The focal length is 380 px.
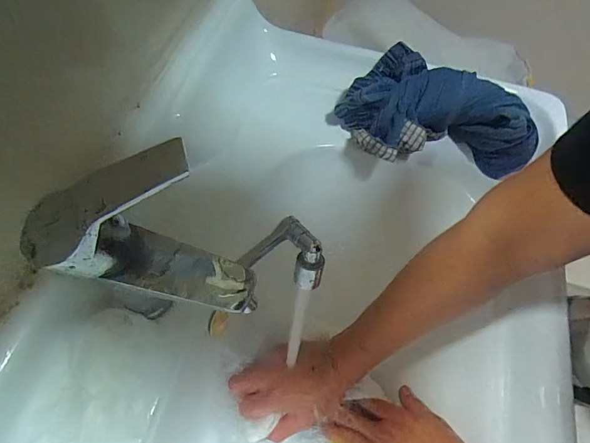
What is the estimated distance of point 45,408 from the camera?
30.8 cm

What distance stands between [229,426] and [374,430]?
6.49 inches

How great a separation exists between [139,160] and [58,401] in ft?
0.757

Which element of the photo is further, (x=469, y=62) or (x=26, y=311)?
(x=469, y=62)

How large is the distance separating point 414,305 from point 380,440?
0.151 m

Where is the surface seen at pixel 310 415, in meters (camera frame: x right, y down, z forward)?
(0.017, 0.214, 0.424)

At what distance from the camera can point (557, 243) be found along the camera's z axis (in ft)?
0.901

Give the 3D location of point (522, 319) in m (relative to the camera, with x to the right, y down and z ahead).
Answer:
(0.236, 0.101, 0.397)

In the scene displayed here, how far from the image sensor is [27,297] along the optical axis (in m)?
0.307

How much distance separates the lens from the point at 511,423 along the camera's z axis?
0.355 m

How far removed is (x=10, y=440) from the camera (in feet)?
0.947

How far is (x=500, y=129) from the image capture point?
0.461 m

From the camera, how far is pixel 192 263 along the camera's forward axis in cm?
27.3

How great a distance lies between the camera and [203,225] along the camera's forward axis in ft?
1.562

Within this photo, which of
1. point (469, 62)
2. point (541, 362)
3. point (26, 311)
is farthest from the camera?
point (469, 62)

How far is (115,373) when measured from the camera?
0.348m

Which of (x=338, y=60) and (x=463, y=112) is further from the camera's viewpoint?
(x=338, y=60)

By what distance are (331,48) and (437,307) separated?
38.2 centimetres

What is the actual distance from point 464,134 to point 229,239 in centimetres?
32.9

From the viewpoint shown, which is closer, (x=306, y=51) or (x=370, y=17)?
(x=306, y=51)

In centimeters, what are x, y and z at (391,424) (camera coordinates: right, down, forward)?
(10.1, 21.3, 40.2)

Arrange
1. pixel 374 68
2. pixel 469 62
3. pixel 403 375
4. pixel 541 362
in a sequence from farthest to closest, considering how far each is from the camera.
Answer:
pixel 469 62 → pixel 374 68 → pixel 403 375 → pixel 541 362

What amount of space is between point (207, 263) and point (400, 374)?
0.320 meters
